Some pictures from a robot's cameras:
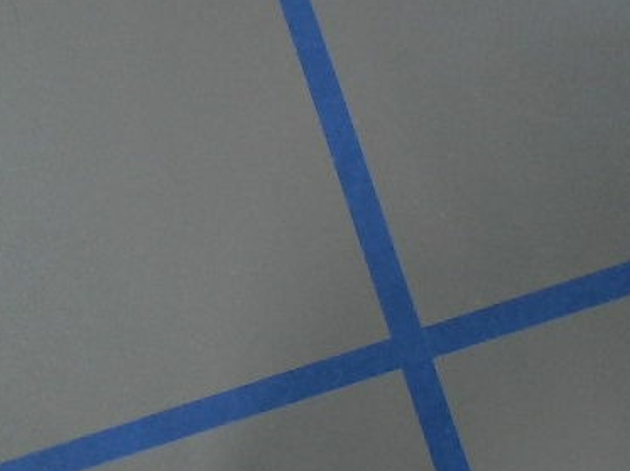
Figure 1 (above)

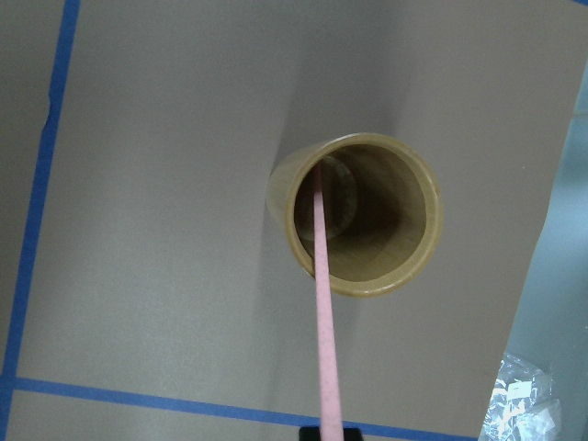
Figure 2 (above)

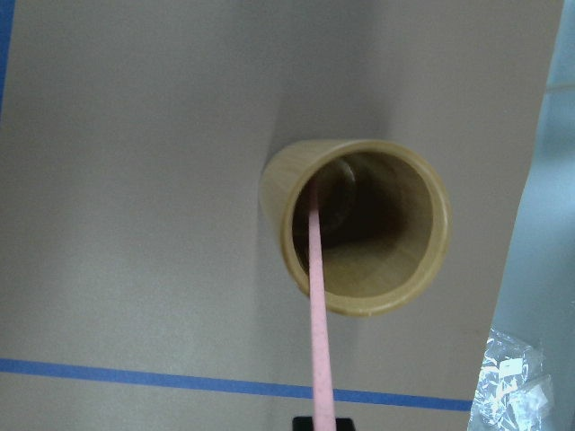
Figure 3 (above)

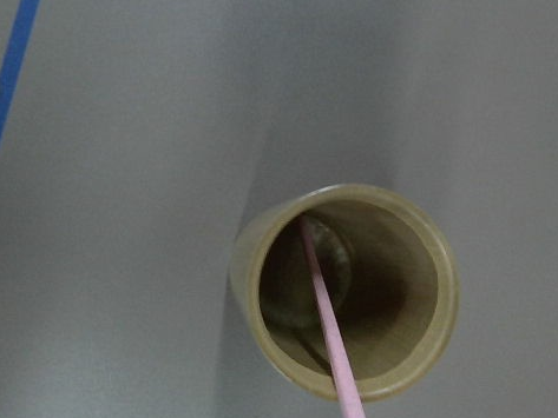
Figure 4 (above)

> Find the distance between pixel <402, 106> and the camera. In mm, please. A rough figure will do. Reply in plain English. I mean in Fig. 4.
Somewhere near 344 mm.
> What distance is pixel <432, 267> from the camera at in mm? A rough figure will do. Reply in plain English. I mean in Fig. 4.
I'd estimate 216 mm.
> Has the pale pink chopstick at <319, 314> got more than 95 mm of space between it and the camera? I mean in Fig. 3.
yes
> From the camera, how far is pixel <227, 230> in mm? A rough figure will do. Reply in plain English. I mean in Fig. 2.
Somewhere near 329 mm.
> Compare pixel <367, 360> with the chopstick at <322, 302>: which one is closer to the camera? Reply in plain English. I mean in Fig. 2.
Pretty sure it's the chopstick at <322, 302>.
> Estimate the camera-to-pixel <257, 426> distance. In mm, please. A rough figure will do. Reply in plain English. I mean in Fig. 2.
About 355 mm.
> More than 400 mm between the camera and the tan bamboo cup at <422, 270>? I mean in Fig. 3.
no
